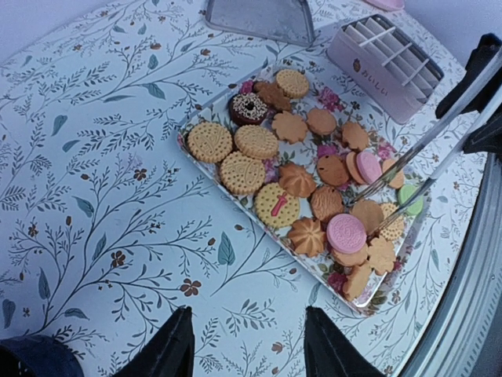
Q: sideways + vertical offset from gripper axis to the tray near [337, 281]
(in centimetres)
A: In the gripper's frame, pointing the fingers straight at the tray near [337, 281] calls for a shift of 9.3 centimetres to the right and 11.8 centimetres down.
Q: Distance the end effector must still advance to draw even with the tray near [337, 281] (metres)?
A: Depth-wise, along the approach, the tray near [337, 281] lies in front of the fingers by 0.130 metres.
